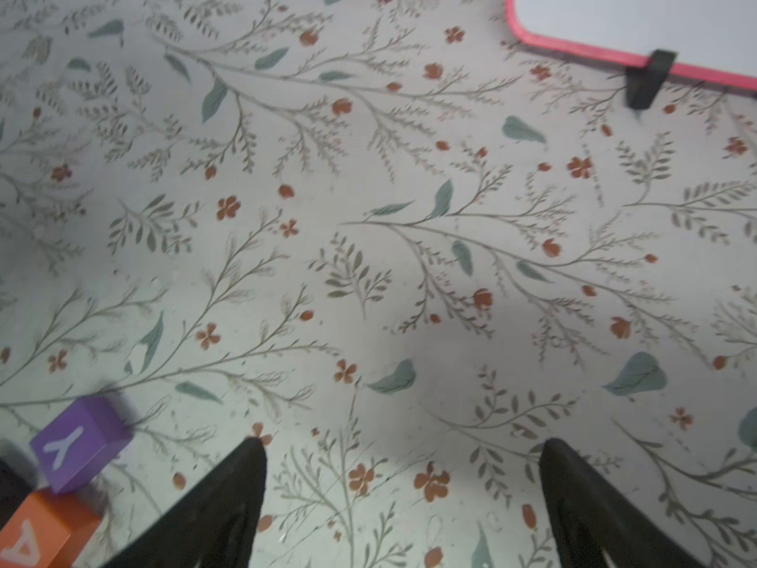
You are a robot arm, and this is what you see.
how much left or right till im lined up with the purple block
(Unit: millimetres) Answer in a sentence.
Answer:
That's 163 millimetres to the left.
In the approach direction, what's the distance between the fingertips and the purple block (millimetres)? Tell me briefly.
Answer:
Something like 42 millimetres.
